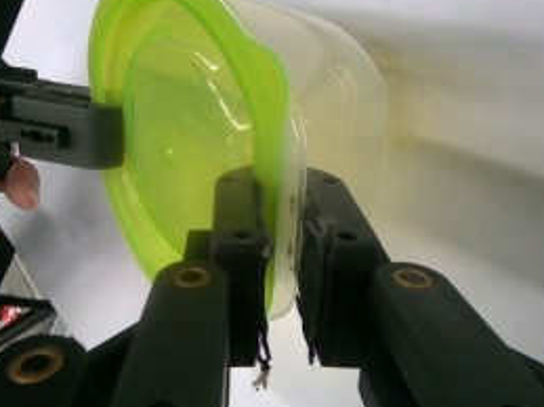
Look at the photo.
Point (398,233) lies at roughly 16 centimeters from the camera.
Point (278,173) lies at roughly 10 centimeters from the camera.
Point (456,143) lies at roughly 15 centimeters from the camera.
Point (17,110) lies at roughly 16 centimeters from the camera.
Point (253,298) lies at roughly 8 centimeters from the camera.
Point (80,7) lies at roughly 35 centimeters from the camera.
